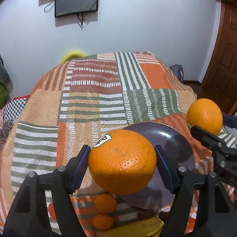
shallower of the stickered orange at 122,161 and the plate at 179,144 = The stickered orange.
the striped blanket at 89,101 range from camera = 332 mm.
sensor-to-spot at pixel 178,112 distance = 363 mm.
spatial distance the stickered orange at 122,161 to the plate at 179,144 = 202 mm.
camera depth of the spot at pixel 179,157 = 211 mm.
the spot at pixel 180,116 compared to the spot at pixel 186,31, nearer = The spot at pixel 180,116.
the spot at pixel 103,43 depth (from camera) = 952 mm.
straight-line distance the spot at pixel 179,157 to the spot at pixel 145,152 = 173 mm.
